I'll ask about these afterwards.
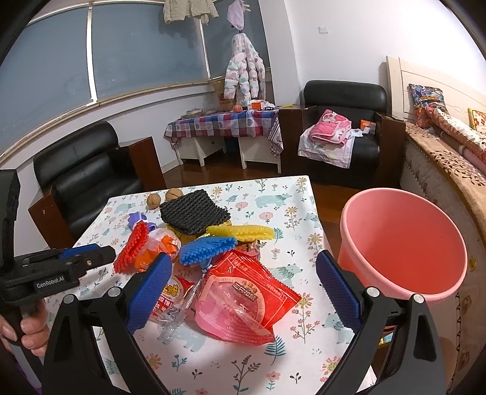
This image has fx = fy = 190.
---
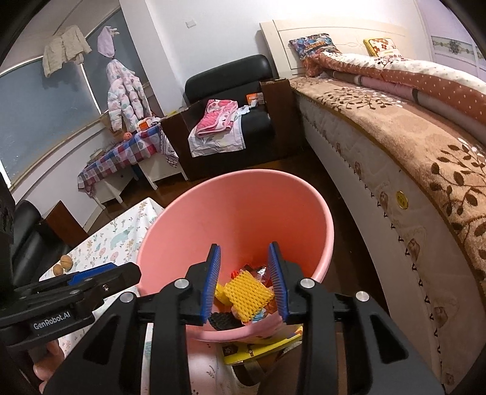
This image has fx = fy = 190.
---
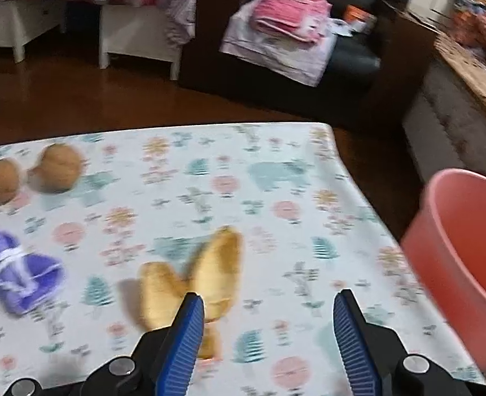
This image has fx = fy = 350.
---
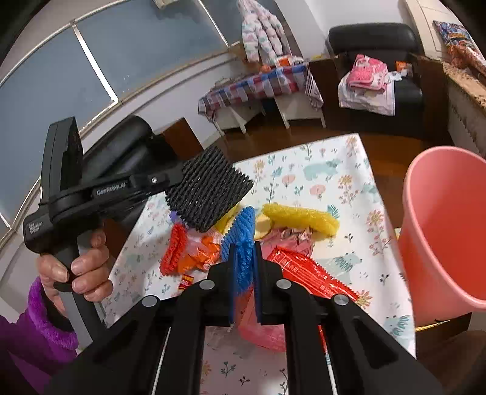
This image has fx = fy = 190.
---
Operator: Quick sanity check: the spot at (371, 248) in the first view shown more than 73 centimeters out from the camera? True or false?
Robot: False
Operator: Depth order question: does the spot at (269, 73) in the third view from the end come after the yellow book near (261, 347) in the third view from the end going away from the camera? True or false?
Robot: True
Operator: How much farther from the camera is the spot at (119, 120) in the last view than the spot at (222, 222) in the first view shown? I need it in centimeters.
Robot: 97.5 centimeters
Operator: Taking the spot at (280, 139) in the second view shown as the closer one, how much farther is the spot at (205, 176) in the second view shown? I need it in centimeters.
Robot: 22.9 centimeters
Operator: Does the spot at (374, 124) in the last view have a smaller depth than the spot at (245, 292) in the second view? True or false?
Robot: False
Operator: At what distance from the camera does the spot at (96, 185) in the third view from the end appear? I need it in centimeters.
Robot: 154.2 centimeters
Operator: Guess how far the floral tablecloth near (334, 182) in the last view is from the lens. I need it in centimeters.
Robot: 24.7 centimeters
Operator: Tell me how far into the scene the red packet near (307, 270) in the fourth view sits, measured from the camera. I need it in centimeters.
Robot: 15.4 centimeters
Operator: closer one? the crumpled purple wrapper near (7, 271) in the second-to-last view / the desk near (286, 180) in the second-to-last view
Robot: The crumpled purple wrapper
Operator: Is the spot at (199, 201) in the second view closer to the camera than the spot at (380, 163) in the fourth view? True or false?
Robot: True
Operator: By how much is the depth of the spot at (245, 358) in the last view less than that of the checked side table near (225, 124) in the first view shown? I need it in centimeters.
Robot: 137.0 centimeters
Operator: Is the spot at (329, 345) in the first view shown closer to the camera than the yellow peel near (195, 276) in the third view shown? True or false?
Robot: True
